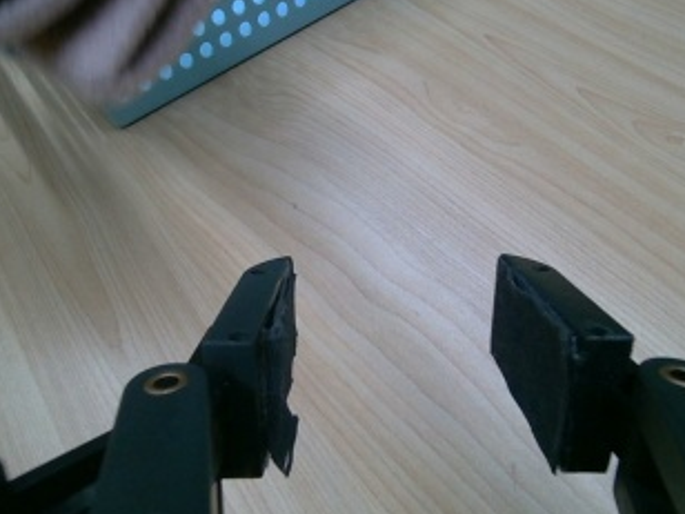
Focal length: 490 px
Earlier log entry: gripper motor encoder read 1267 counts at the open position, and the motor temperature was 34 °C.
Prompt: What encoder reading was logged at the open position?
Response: The logged encoder reading was 1267 counts.

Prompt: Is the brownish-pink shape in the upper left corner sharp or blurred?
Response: Blurred

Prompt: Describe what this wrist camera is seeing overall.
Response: Two dark gripper jaws are held open over a light wood-grain surface, with nothing between them. In the upper left there is part of a teal item with rows of pale round dots or holes, and a blurry brownish-pink shape overlaps it.

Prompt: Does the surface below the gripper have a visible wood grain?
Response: Yes, it does.

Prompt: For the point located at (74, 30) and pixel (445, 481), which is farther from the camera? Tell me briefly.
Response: Pixel (445, 481) sits farther back.

